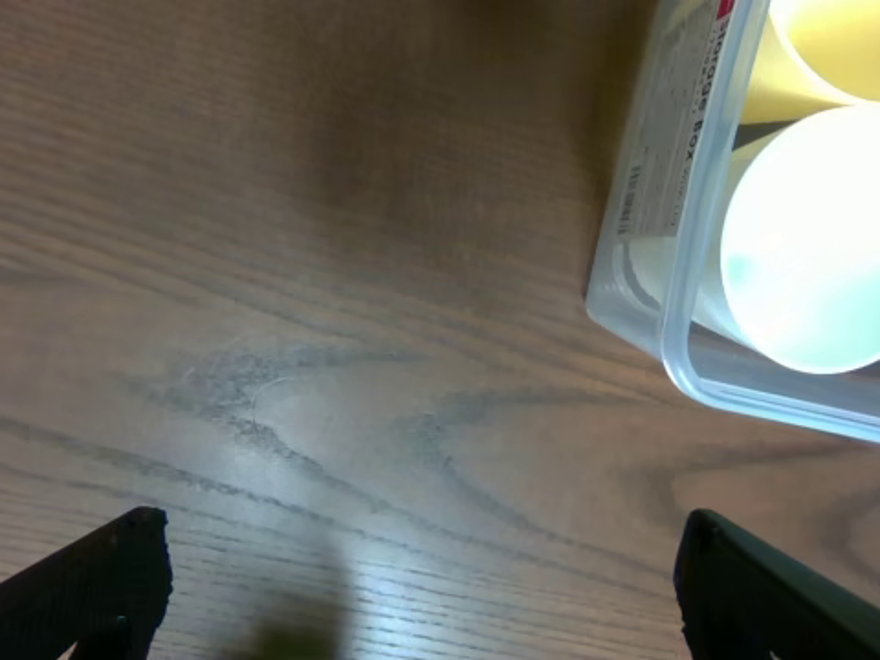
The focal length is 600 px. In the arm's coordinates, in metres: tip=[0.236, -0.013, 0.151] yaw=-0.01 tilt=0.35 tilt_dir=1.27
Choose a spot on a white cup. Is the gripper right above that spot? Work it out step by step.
White cup: pixel (836, 241)
Spot straight below the gripper: (374, 367)
Gap right in the image ≈ 0.139 m
Gap up in the image ≈ 0.053 m
Image right, in the arm's axes = (cos(yaw), sin(yaw)) = (cos(-0.01), sin(-0.01)) = (1.000, -0.010)
Image up, in the arm's axes = (-sin(yaw), cos(yaw)) = (0.010, 1.000)
Move = gap right × image right + gap up × image up = 0.139 × (1.000, -0.010) + 0.053 × (0.010, 1.000) = (0.140, 0.052) m
Target = tip + move = (0.236, -0.013) + (0.140, 0.052) = (0.376, 0.039) m
Length of the move = √(0.140² + 0.052²) = 0.149 m
Lined up (within 0.02 m)? 0.149 ≥ 0.02, so no
